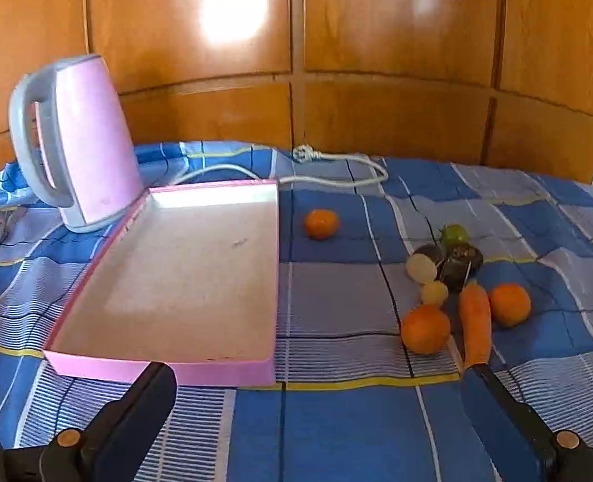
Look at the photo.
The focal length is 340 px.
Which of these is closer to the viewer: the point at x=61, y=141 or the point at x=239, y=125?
The point at x=61, y=141
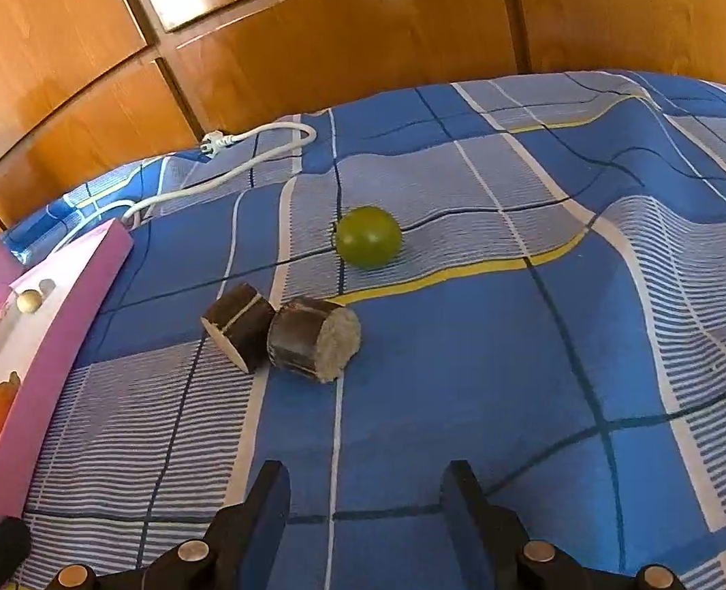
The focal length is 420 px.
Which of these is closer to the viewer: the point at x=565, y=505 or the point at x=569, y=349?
The point at x=565, y=505
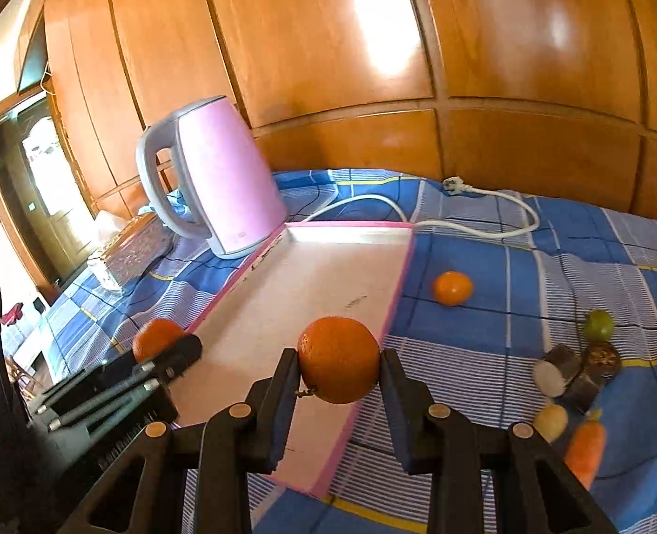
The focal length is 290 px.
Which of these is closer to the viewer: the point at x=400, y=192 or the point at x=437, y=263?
The point at x=437, y=263
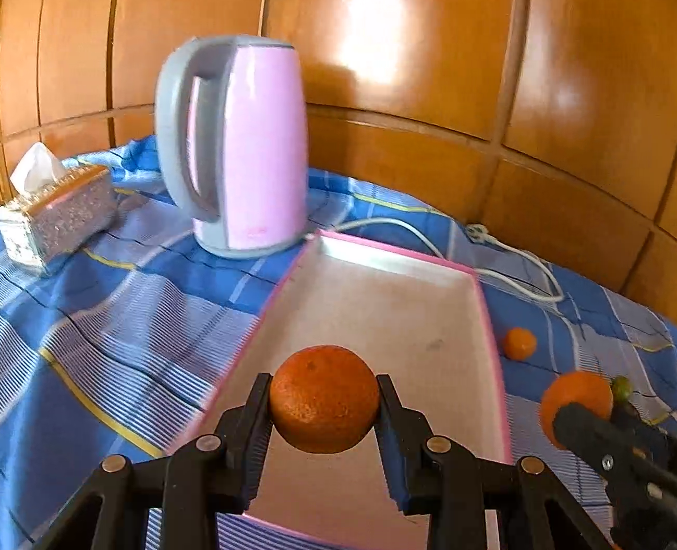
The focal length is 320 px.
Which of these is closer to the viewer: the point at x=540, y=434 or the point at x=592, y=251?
The point at x=540, y=434
